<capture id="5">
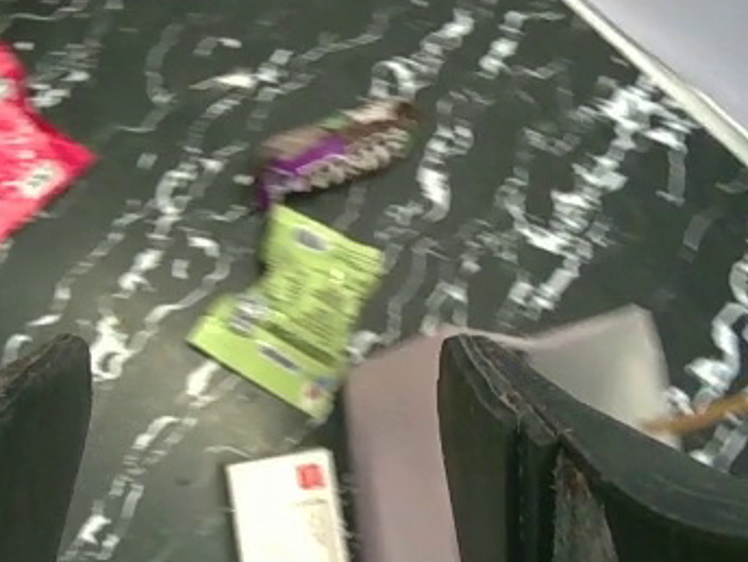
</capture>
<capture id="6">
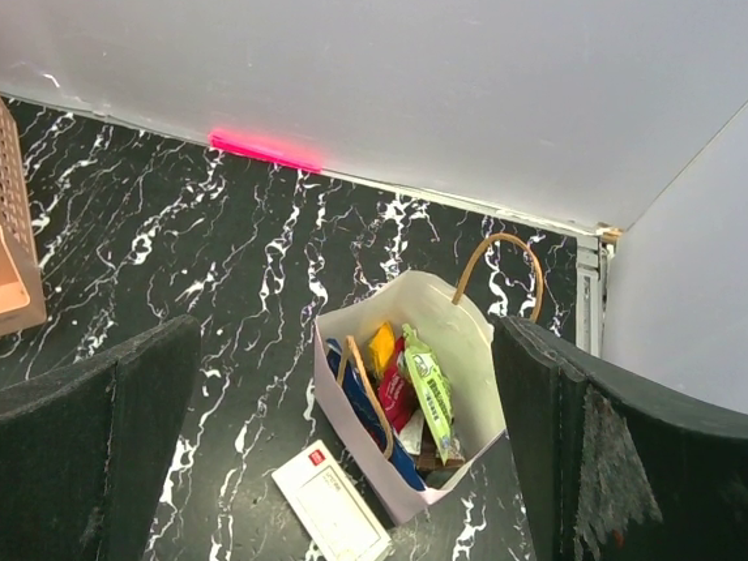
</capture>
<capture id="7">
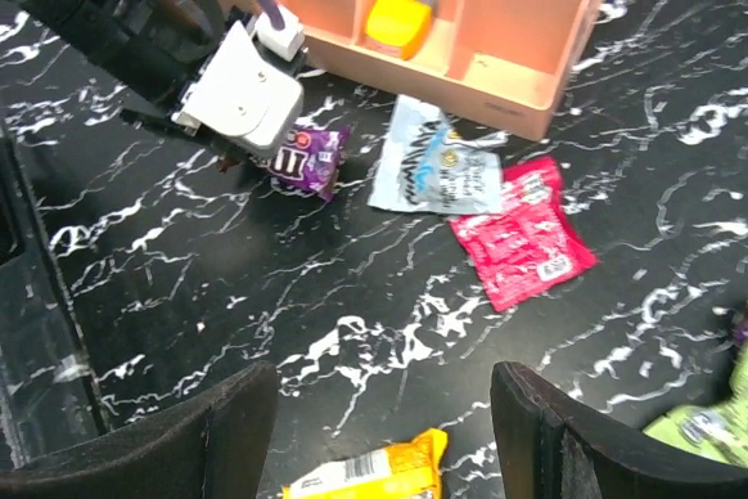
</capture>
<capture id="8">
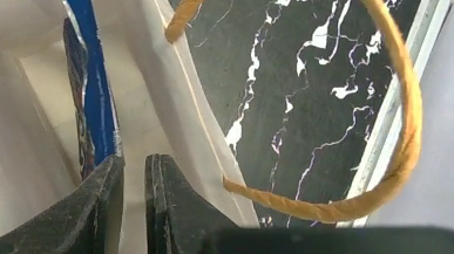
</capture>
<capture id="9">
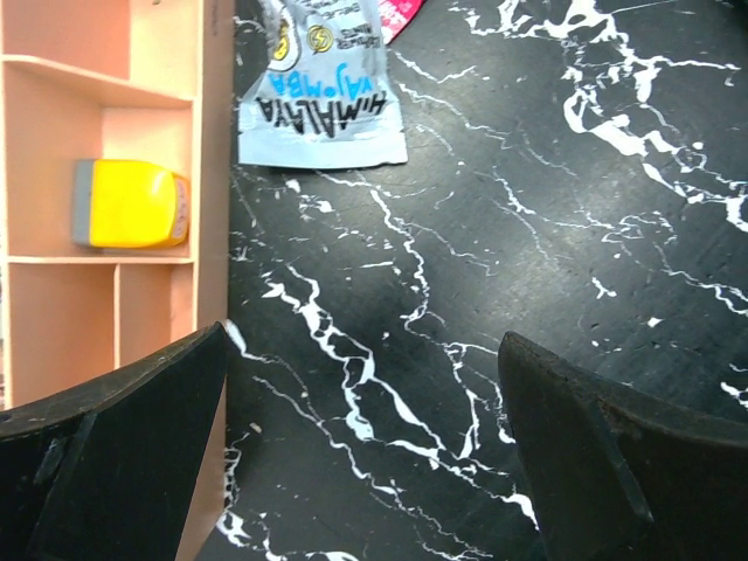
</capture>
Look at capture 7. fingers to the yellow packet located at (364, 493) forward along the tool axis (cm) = 3.8
